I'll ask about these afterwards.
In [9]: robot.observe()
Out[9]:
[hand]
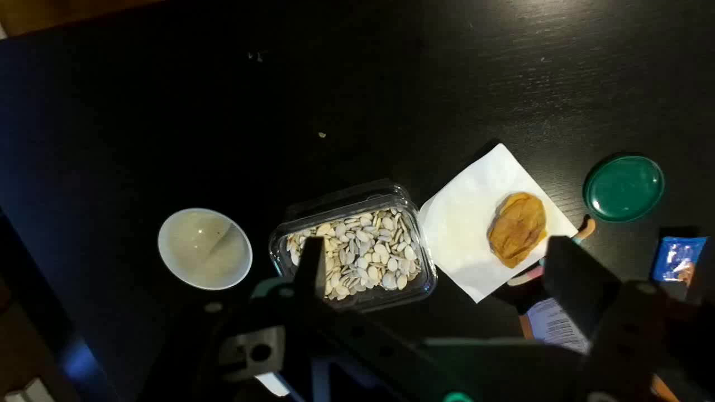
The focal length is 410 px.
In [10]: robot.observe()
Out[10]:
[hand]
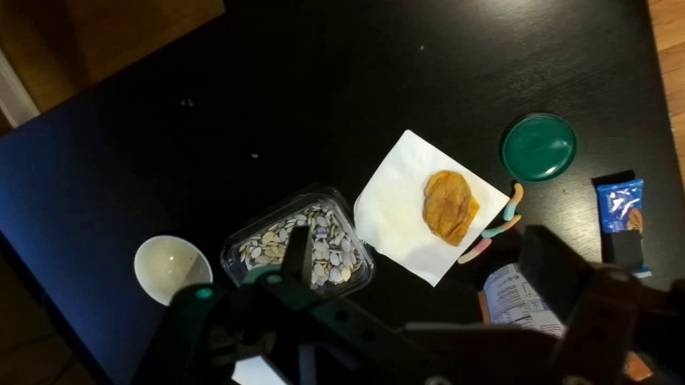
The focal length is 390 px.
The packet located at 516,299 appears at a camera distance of 482 mm.
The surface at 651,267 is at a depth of 524 mm.
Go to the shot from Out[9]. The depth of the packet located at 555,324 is 519 mm.
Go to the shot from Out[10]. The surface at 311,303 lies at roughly 99 mm from the camera.
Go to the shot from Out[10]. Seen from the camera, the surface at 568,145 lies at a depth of 484 mm.
